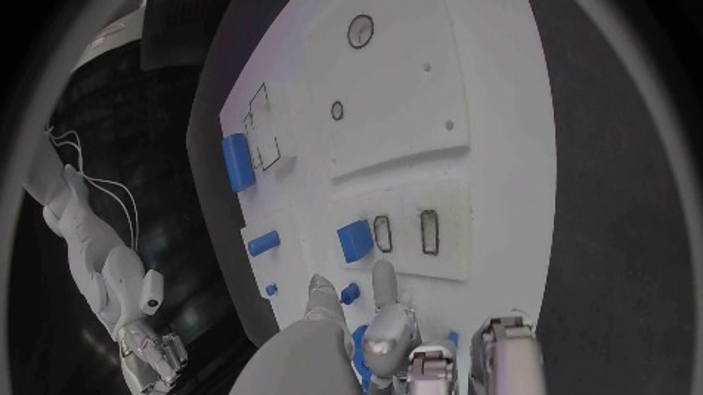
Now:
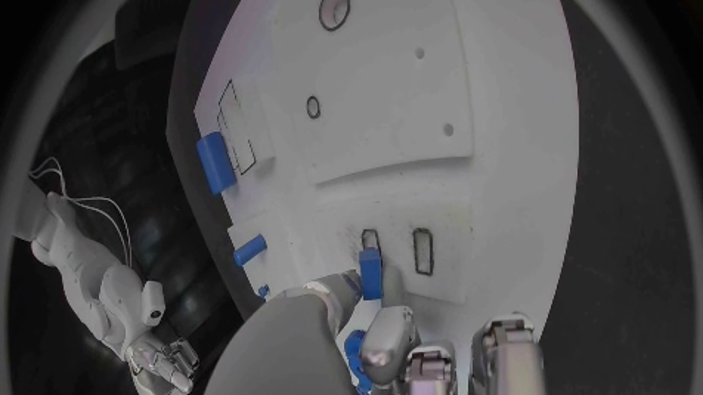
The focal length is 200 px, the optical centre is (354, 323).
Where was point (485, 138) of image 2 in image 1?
[479, 132]
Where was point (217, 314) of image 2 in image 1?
[217, 328]
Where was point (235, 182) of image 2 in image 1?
[254, 182]
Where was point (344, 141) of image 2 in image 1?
[363, 138]
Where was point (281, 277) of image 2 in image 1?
[291, 275]
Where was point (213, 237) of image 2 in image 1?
[222, 242]
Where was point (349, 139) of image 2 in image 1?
[367, 137]
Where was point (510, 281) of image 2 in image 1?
[508, 256]
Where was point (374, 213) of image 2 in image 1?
[386, 201]
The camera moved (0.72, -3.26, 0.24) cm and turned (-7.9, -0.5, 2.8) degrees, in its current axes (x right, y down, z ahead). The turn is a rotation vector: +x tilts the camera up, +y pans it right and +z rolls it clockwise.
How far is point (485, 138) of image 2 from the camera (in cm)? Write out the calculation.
Same point in image 1: (479, 132)
Lens distortion: too large to triangulate
Depth ≈ 6.4 cm
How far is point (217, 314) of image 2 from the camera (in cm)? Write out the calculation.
Same point in image 1: (217, 328)
Lens distortion: too large to triangulate
Depth ≈ 100.3 cm
